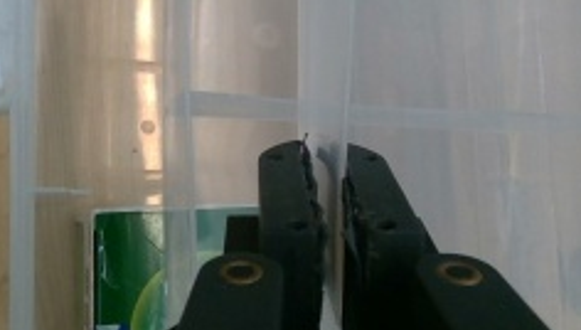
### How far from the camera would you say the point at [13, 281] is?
0.143 m

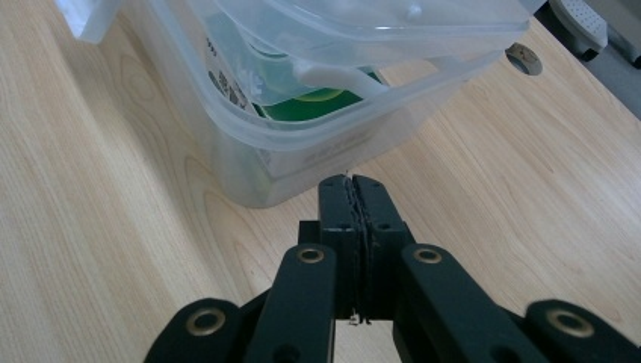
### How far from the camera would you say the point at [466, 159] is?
0.286 m

